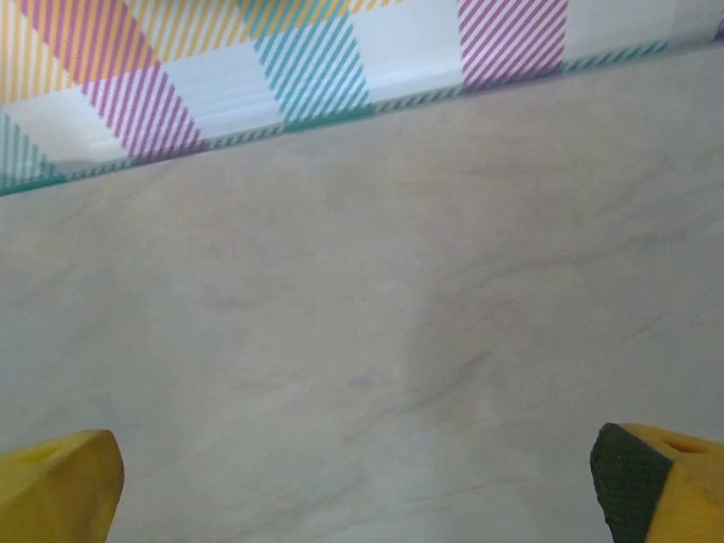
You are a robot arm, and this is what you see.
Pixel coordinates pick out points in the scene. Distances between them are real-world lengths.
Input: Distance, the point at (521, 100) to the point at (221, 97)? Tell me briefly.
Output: Roughly 272mm in a straight line.
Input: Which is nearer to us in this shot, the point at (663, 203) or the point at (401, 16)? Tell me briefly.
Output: The point at (663, 203) is closer.
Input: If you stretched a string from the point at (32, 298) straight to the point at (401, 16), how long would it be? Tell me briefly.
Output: Approximately 390mm.
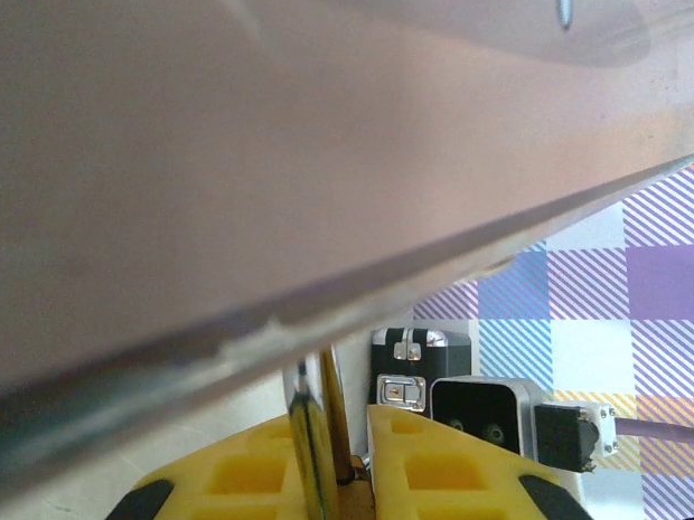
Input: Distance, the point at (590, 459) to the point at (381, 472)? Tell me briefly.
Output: Roughly 141mm in a straight line.
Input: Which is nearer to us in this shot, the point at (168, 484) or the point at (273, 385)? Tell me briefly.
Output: The point at (168, 484) is closer.
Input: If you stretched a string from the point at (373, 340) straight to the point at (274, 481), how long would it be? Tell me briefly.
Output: Approximately 323mm.
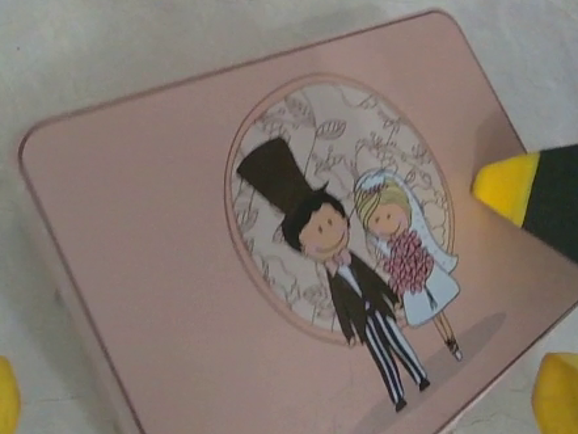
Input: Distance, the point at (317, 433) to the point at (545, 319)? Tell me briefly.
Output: Roughly 138mm in a straight line.
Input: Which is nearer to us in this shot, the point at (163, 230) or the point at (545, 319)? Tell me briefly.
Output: The point at (163, 230) is closer.
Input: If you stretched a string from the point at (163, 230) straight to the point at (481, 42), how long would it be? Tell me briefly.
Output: Approximately 355mm.
